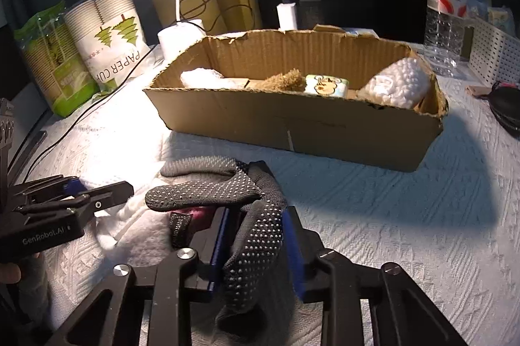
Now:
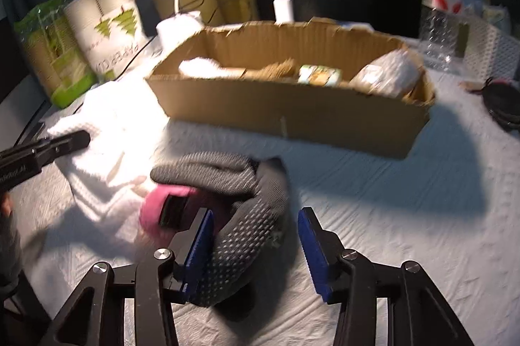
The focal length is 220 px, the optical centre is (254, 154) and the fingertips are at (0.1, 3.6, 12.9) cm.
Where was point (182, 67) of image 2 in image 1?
[184, 77]
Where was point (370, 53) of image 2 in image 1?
[378, 61]
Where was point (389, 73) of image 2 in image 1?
[400, 83]
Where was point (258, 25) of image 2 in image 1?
[261, 33]
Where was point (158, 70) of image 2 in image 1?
[159, 80]
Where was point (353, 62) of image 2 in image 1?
[360, 71]
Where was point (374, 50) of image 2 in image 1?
[381, 58]
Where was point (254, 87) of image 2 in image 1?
[259, 98]
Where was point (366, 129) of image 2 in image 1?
[377, 141]
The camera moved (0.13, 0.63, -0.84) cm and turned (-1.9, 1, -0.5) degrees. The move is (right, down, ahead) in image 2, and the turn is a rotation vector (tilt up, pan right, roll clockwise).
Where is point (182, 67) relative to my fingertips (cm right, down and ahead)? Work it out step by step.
Same point in image 1: (184, 77)
Lens distortion: too large to triangulate
Depth by eye: about 23.5 cm
Right of the camera: about -8.6 cm
Down from the camera: about -10.4 cm
Offset = (right, down, depth) - fingertips = (-8.6, -10.4, 23.5) - (0.1, 3.6, 12.9) = (-8.7, -14.0, 10.6) cm
Is that point where the fingertips would close? no
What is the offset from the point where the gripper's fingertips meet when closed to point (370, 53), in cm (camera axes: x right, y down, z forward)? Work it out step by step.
Same point in image 1: (378, 61)
Lens distortion: too large to triangulate
Depth by eye: about 20.6 cm
Right of the camera: about 13.2 cm
Down from the camera: about -11.5 cm
Offset = (right, down, depth) - fingertips = (13.2, -11.5, 20.6) - (0.1, 3.6, 12.9) = (13.1, -15.1, 7.7) cm
Is that point where the fingertips would close? no
